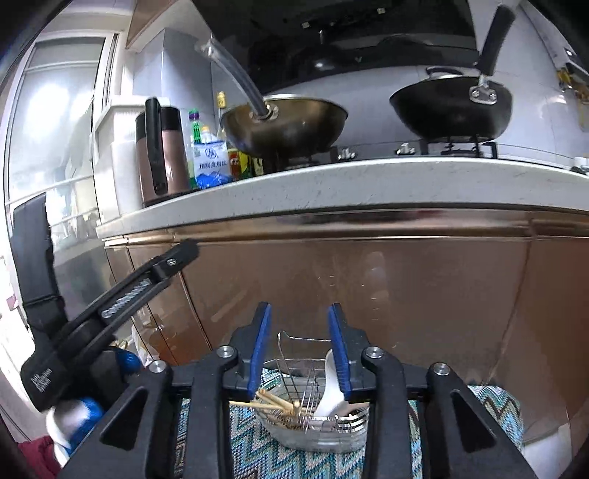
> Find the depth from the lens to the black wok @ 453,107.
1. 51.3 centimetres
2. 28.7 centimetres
2
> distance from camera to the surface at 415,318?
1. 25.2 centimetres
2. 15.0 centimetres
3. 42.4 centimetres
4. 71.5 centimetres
1
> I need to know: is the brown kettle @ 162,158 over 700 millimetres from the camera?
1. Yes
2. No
2
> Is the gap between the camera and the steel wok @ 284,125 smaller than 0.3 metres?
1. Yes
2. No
2
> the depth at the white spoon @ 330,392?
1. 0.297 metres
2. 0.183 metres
2
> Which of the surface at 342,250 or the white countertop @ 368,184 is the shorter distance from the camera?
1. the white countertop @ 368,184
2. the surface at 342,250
1
